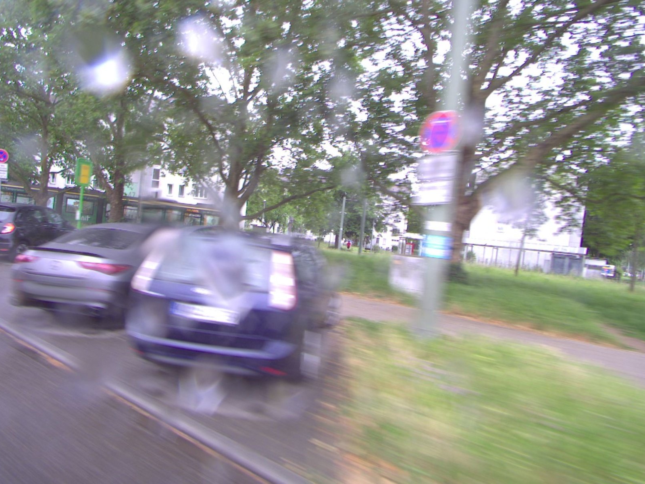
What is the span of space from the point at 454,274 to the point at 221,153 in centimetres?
1036

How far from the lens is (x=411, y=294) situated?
996 cm

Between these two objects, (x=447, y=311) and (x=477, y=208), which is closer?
(x=447, y=311)

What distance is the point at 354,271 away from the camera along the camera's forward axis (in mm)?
12062

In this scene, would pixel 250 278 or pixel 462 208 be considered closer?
pixel 250 278

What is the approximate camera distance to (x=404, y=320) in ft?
22.0

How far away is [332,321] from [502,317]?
4168 mm

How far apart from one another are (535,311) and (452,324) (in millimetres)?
2016

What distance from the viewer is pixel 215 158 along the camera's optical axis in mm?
16398

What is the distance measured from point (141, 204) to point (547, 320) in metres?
33.8

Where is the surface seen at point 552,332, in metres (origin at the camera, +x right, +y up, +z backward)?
(4.51, -1.71, -7.91)

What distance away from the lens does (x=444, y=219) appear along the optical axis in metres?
5.66

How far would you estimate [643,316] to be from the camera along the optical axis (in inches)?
414

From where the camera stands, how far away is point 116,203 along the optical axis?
23655 mm

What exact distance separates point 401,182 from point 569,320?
1340 cm

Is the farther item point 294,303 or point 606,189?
point 606,189

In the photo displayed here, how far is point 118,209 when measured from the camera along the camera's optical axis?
23.7 metres

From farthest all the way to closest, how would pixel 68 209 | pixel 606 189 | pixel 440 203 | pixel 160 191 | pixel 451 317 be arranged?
pixel 160 191, pixel 68 209, pixel 606 189, pixel 451 317, pixel 440 203

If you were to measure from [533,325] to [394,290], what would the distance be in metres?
3.20

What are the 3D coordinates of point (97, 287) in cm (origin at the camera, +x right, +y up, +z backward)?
(-288, -56, -499)

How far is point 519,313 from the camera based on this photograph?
28.3ft

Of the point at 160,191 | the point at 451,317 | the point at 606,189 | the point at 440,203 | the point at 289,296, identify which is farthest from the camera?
the point at 160,191

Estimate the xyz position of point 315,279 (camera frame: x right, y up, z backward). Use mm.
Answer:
(-92, -434, -4722)
